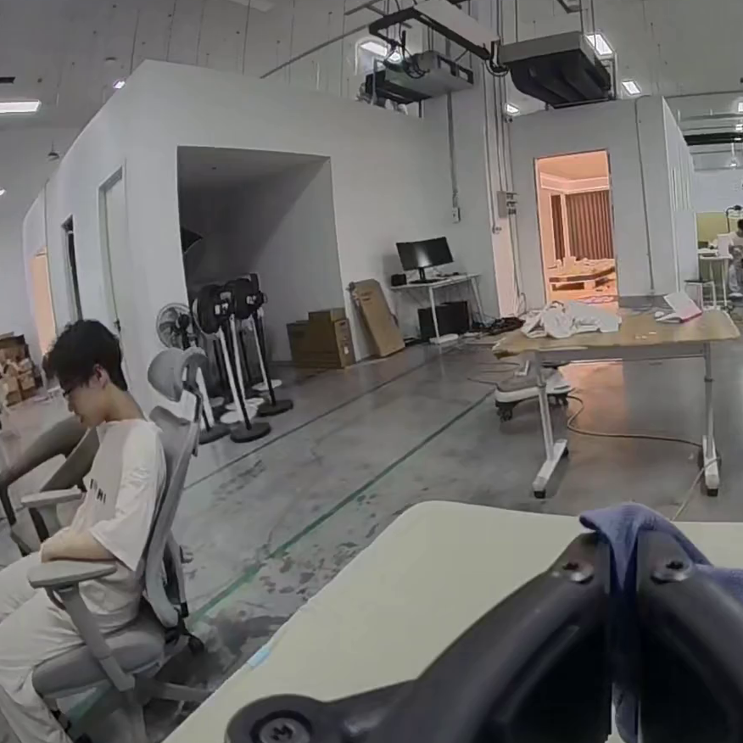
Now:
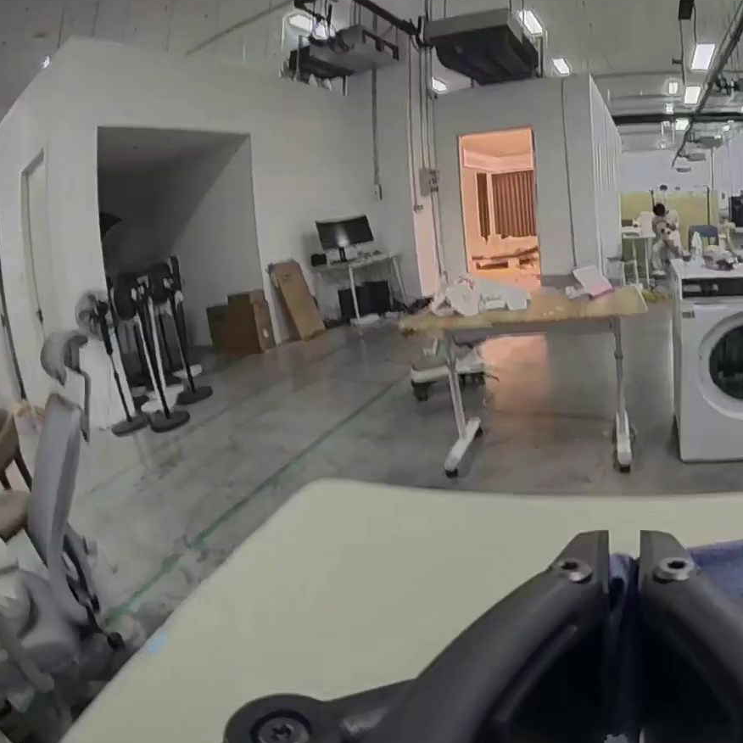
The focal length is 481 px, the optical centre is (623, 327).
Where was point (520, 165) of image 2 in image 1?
[594, 186]
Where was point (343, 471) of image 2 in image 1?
[431, 488]
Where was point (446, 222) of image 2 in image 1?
[524, 244]
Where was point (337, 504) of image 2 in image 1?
[444, 524]
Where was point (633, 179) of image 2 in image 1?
[705, 199]
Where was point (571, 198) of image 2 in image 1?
[647, 220]
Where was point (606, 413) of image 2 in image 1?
[692, 436]
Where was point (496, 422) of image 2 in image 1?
[581, 443]
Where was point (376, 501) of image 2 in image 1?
[484, 522]
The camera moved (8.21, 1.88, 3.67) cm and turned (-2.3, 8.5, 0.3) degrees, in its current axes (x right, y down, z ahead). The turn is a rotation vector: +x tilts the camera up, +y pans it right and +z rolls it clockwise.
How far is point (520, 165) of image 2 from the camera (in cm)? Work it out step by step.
In image 1: (594, 186)
Lens distortion: too large to triangulate
Estimated depth ≈ 676.2 cm
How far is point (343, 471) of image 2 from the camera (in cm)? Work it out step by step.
In image 1: (431, 488)
Lens distortion: too large to triangulate
Estimated depth ≈ 199.8 cm
